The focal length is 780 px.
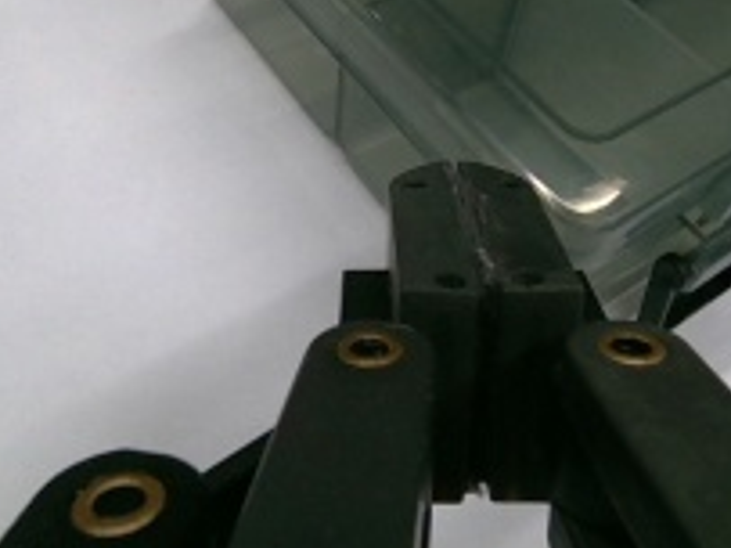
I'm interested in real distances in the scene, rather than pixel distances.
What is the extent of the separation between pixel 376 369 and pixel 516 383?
19mm

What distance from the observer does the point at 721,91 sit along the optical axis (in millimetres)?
133

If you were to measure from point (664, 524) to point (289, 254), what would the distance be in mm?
117

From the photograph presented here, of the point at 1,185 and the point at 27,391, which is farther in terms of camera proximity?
the point at 1,185

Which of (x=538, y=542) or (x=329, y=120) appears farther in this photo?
(x=329, y=120)

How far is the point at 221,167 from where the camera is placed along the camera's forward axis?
0.176 metres

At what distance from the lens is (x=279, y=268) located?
0.164 metres

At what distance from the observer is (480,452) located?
0.289 feet

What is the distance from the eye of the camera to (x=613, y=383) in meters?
0.070

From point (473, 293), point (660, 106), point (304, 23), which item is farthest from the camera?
point (304, 23)

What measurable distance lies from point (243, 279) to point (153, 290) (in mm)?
18

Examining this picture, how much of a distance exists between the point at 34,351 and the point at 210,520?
9.8 cm

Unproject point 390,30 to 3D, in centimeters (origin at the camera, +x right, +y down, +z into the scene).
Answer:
(0.5, -4.4, 13.8)

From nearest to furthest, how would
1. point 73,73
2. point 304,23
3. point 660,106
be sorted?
point 660,106 → point 304,23 → point 73,73

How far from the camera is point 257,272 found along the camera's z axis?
0.535 ft

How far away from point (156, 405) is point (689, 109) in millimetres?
109

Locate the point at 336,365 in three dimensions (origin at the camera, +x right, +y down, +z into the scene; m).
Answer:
(-0.003, 0.008, 0.073)

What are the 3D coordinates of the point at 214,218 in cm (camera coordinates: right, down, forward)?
(-3.2, -1.2, 16.9)

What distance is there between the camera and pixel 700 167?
12.4cm

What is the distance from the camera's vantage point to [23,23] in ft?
0.639

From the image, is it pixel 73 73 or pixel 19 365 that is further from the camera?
pixel 73 73

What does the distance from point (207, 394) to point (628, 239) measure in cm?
8.1

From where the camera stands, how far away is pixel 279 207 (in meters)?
0.172
